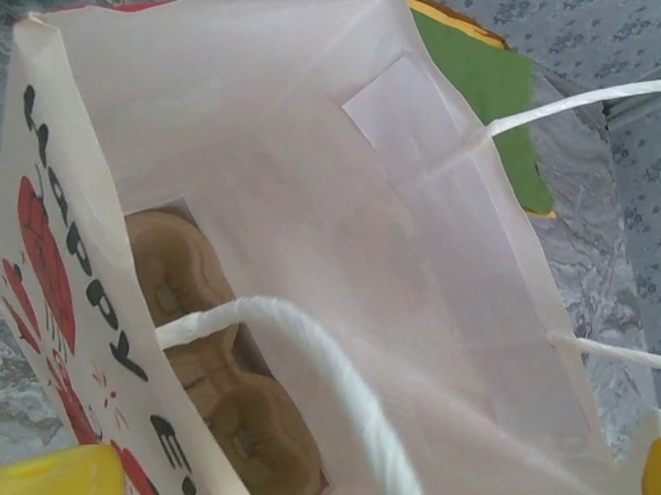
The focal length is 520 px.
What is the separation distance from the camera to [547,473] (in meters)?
0.199

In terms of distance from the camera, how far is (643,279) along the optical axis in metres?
0.784

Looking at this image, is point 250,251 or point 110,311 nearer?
point 110,311

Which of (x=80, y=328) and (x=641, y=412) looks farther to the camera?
(x=641, y=412)

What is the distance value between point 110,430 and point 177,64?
114mm

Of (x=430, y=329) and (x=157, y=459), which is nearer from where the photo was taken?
(x=157, y=459)

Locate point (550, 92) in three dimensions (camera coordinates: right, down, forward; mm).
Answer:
(311, -220, 724)

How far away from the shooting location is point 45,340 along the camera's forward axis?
22.1 centimetres

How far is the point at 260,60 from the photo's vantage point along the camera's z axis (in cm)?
18.5

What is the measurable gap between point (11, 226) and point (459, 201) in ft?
0.523

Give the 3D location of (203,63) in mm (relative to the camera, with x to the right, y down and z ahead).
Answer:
(-39, -57, 167)

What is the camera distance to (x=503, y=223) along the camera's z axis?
182 mm

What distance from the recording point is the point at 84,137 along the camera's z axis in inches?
4.31

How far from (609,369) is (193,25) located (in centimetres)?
65.7

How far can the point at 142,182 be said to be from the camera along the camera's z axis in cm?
27.5

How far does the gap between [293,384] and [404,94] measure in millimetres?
253

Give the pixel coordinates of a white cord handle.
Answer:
(340,394)

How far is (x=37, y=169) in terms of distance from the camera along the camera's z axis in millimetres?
133
